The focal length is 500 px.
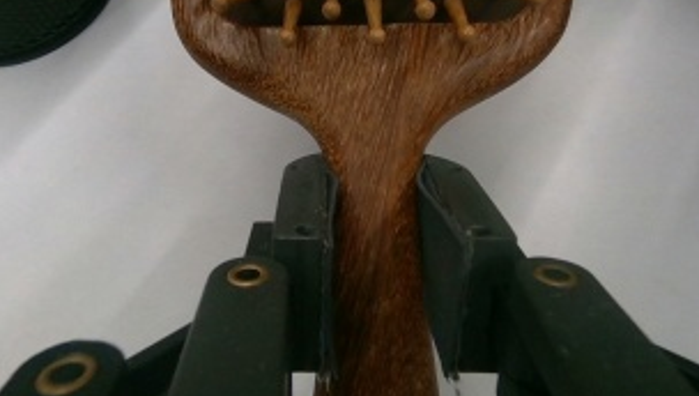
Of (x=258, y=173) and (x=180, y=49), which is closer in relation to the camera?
(x=258, y=173)

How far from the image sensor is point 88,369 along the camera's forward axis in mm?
56

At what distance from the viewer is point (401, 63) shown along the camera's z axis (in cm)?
8.7

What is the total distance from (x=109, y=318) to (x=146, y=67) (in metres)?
0.093

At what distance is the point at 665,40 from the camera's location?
0.173m

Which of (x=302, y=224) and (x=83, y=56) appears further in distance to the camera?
(x=83, y=56)

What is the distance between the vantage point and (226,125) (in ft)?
0.561

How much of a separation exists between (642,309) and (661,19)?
0.341 ft

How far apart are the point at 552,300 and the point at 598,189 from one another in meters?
0.103

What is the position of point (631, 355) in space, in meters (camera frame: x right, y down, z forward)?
(0.030, 0.017, 0.056)

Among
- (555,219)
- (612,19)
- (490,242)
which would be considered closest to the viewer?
(490,242)

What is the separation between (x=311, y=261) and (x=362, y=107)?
0.030m

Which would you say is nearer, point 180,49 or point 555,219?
point 555,219

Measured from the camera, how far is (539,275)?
0.070m

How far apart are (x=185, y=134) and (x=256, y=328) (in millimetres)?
127

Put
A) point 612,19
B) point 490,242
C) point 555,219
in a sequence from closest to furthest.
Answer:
point 490,242 → point 555,219 → point 612,19

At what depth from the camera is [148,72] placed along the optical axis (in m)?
0.182

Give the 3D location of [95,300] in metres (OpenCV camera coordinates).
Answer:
(-0.077, 0.031, 0.149)

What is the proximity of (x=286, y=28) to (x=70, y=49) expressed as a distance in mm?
149

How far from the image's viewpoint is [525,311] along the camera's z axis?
65mm

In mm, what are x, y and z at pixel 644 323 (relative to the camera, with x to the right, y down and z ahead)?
(79, 33, 139)

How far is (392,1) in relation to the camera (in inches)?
3.45

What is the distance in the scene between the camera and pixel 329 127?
87mm
